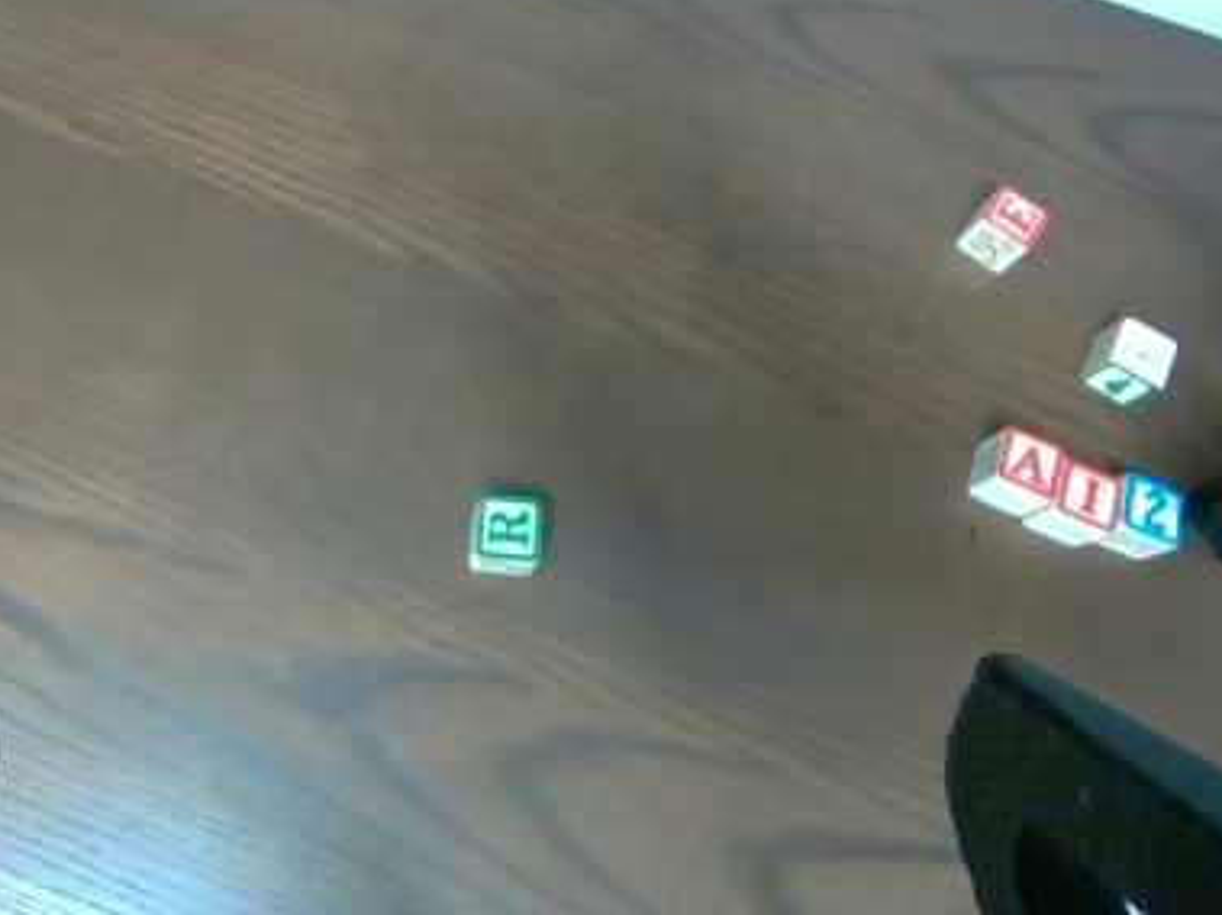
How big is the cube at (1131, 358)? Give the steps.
Actual span: about 3.9 cm
Edges: (1112, 396), (1147, 327)
Span in the image = sqrt((1147 - 1112)^2 + (396 - 327)^2) = 77 px
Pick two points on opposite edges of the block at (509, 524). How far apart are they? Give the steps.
Actual span: about 3.6 cm
Edges: (504, 575), (512, 495)
Span in the image = sqrt((512 - 504)^2 + (575 - 495)^2) = 80 px
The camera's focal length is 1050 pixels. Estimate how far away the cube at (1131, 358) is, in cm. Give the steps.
Distance from the camera = focal length * actual span / span in the image = 1050 * 3.9 / 77 = 53.2 cm
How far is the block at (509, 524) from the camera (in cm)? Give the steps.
Distance from the camera = focal length * actual span / span in the image = 1050 * 3.6 / 80 = 47.2 cm
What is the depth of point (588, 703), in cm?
47.5
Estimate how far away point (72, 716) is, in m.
0.457
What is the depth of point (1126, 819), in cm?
7.1
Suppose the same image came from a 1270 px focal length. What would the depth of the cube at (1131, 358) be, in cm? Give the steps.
Distance from the camera = focal length * actual span / span in the image = 1270 * 3.9 / 77 = 64.3 cm
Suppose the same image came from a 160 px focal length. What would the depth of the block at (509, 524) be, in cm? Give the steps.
Distance from the camera = focal length * actual span / span in the image = 160 * 3.6 / 80 = 7.2 cm
